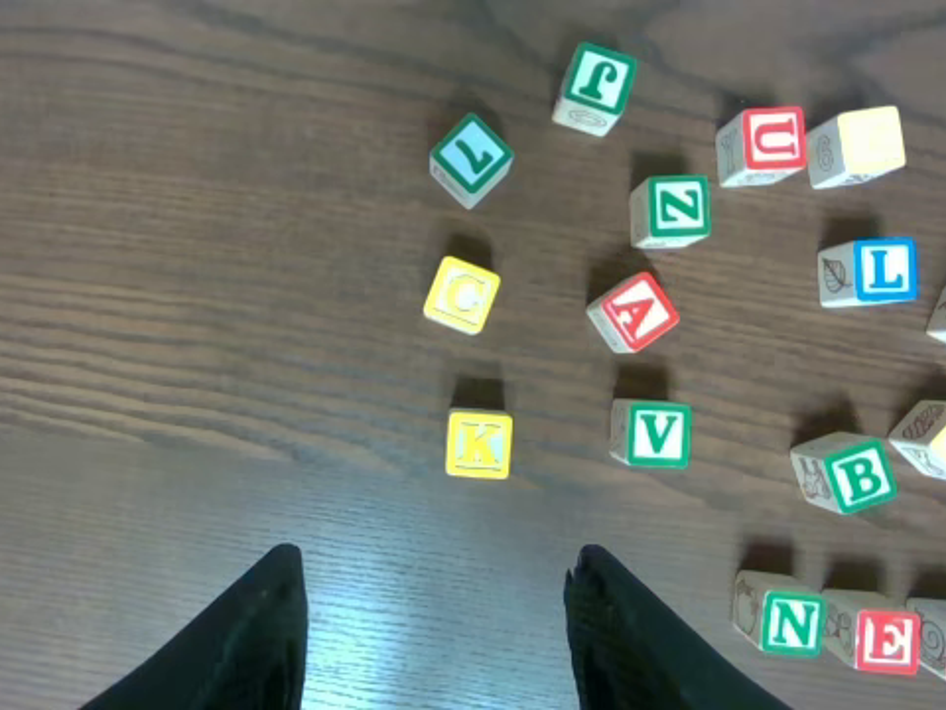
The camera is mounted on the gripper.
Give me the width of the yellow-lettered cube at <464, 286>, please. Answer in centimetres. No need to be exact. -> 3 cm
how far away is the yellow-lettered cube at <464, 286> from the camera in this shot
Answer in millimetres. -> 307 mm
